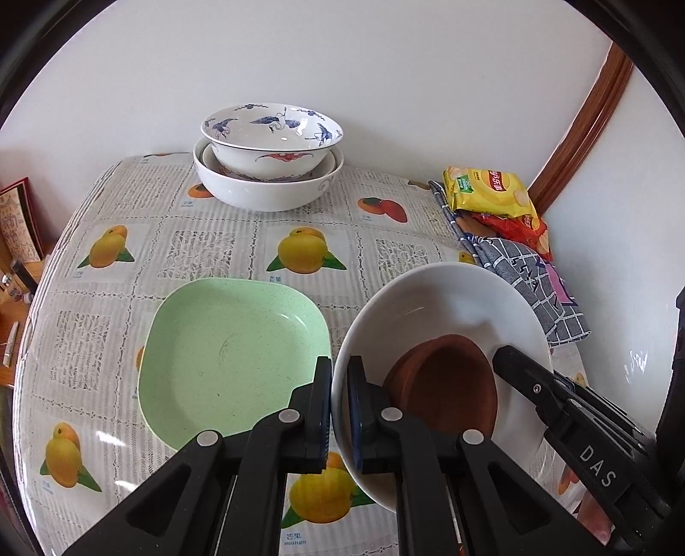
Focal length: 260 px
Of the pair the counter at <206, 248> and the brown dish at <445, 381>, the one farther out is the counter.
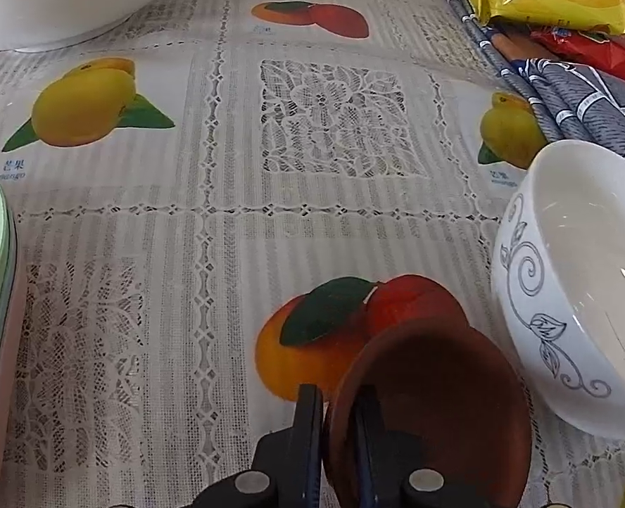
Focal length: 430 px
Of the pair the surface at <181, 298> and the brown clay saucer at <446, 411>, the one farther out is the surface at <181, 298>.
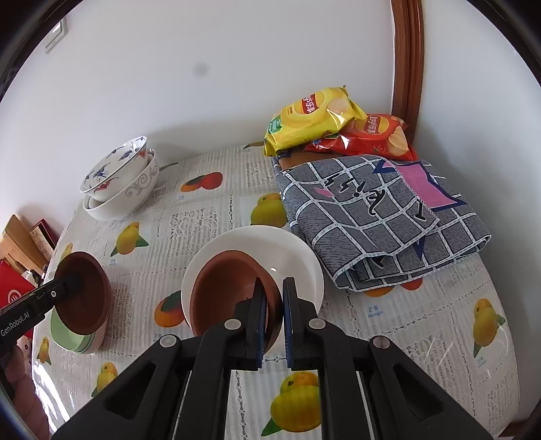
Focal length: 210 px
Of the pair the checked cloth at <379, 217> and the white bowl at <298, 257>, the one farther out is the checked cloth.
